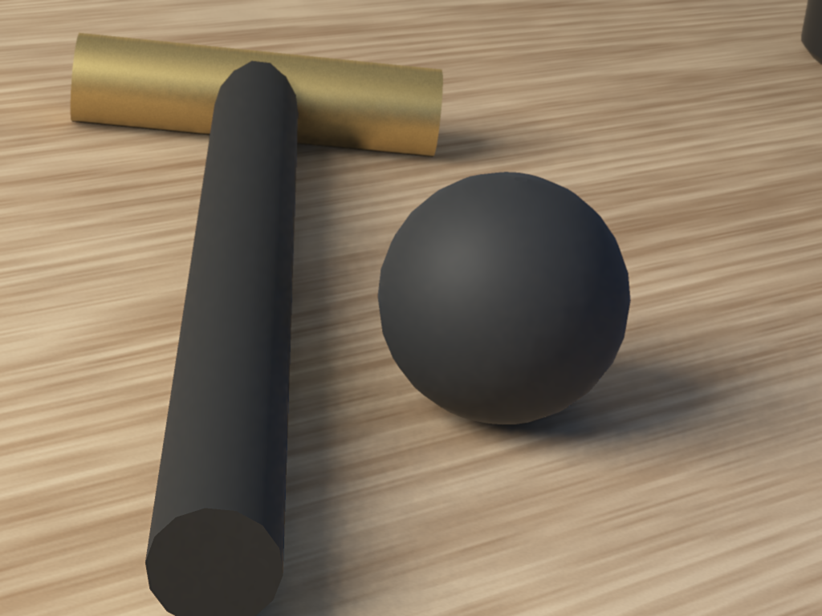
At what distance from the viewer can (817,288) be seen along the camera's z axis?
1.966 feet

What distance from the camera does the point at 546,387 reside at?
1.542 feet

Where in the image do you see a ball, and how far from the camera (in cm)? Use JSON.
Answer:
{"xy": [504, 297], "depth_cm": 46.0}

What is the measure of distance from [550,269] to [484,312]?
0.66 inches

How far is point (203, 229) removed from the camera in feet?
1.74

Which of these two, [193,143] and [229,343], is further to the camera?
[193,143]

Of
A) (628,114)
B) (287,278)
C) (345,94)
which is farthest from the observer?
(628,114)

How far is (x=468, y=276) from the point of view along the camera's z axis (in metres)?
0.46

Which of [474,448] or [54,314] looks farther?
[54,314]

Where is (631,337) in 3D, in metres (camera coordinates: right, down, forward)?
(0.056, 0.007, 0.551)

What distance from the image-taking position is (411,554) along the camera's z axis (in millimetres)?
433

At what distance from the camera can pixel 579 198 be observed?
48.2cm

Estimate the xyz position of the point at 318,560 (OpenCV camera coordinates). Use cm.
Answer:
(-1.8, 5.0, 42.7)

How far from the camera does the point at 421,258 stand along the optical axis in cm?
46.9

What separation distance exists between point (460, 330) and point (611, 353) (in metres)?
0.04

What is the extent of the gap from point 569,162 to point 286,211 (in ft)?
0.50

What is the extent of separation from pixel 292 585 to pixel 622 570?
69 mm

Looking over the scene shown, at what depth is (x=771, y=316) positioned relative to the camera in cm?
57.6
